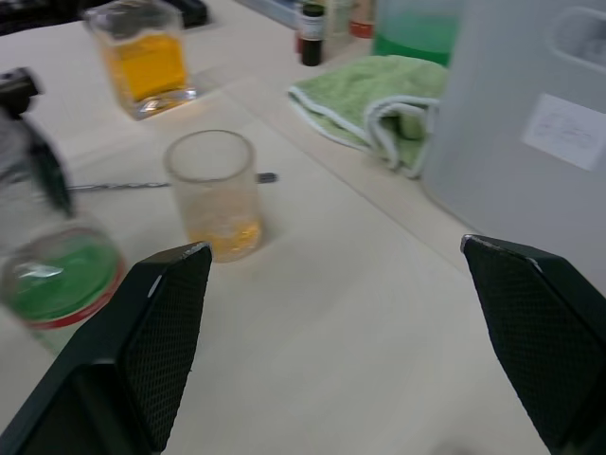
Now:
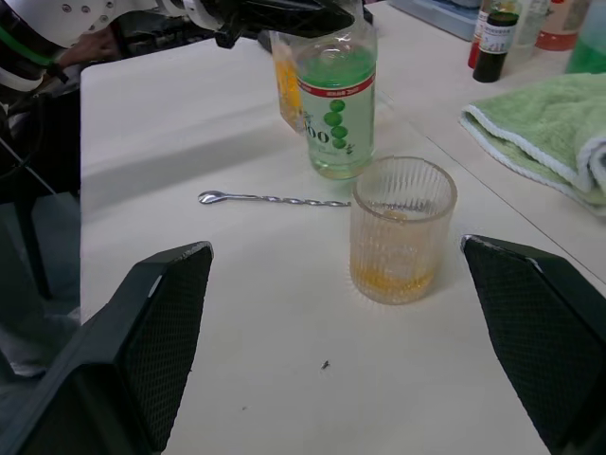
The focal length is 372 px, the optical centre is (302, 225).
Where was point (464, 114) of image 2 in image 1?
[288, 94]
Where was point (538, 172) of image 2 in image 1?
[346, 138]
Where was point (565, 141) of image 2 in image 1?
[361, 110]
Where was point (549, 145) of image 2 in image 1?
[352, 115]
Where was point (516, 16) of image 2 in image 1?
[322, 8]
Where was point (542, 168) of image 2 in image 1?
[348, 134]
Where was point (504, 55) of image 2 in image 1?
[320, 42]
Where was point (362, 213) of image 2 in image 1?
[180, 185]
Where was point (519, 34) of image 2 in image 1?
[332, 24]
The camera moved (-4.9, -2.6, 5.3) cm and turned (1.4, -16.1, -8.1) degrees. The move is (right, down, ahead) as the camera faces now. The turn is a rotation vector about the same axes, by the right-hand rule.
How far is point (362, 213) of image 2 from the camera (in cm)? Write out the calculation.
Same point in image 1: (180, 185)
Lens distortion: small
With the camera's turn undone = (180, 185) rotated by (-1.4, 16.1, 8.1) degrees = (294, 187)
Parallax in x = 294 − 362 = -68 px
Pixels from centre = 294 − 302 = -8 px
Depth = (focal length × move right − pixels from centre × move ahead) / parallax = (372 × (-4.9) − (-8) × 5.3) / (-68) = (-1822.8 − (-42.4)) / (-68) = -1780.4 / (-68) = 26.2 cm
